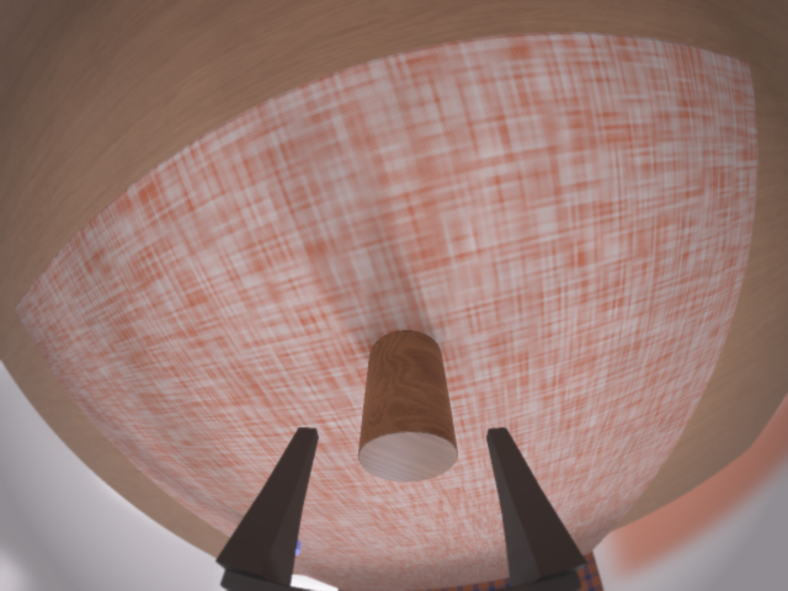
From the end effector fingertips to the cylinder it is 0.5 inches.
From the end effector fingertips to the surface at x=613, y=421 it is 9.4 inches.
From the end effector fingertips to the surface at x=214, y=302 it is 5.3 inches.
